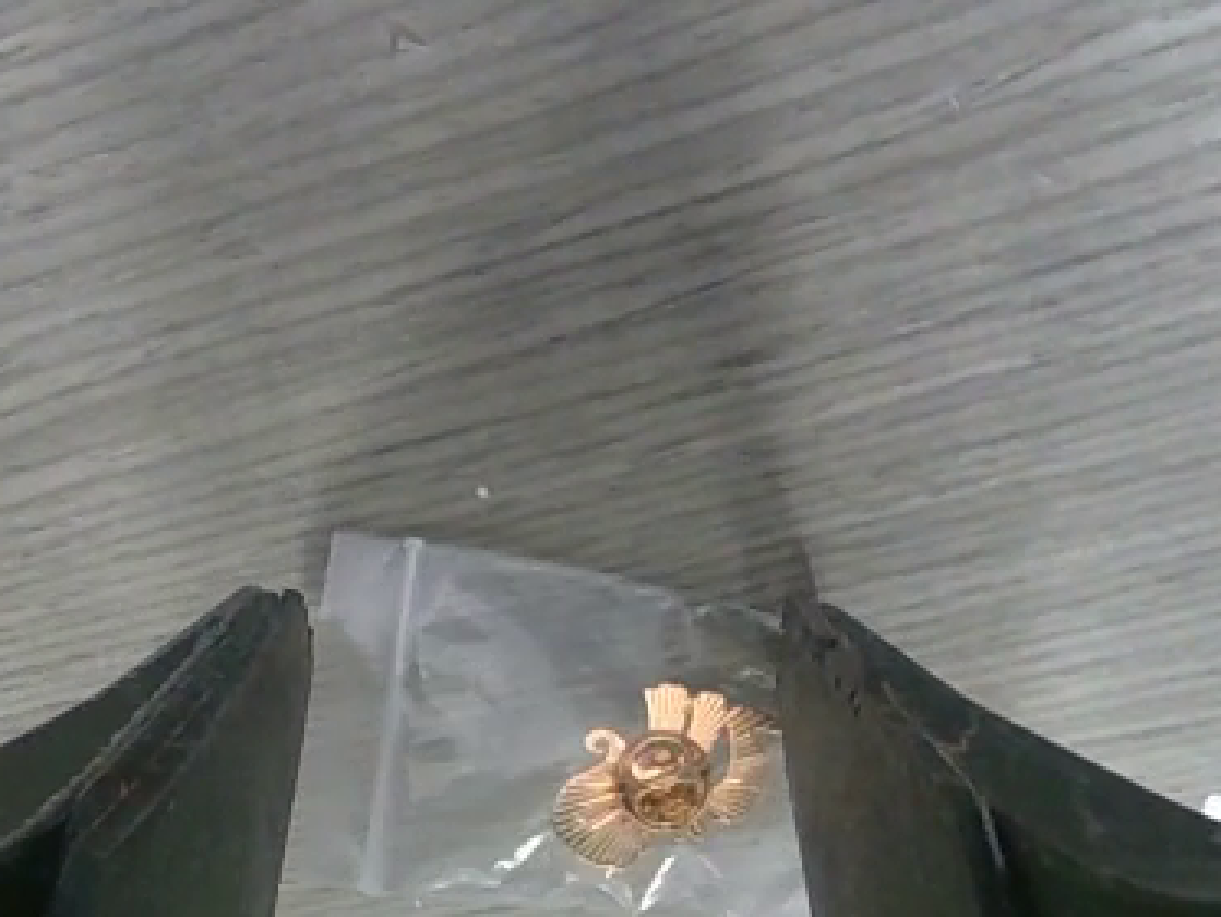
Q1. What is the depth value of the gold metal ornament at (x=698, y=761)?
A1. 6.0 inches.

